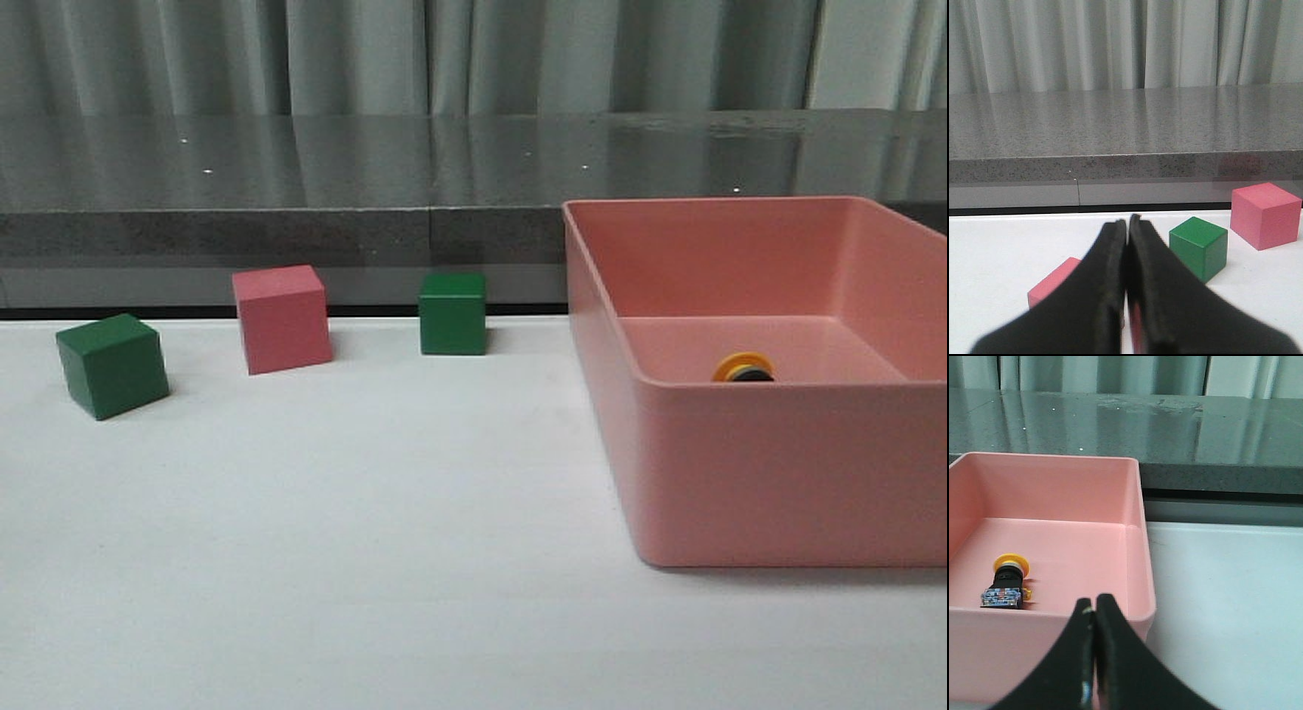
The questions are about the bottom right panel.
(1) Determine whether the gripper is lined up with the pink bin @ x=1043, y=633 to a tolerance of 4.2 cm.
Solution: no
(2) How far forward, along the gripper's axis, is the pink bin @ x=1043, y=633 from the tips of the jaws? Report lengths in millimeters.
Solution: 97 mm
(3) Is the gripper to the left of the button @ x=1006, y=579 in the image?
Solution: no
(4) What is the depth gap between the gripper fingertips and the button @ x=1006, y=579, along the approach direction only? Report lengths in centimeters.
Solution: 22.7 cm
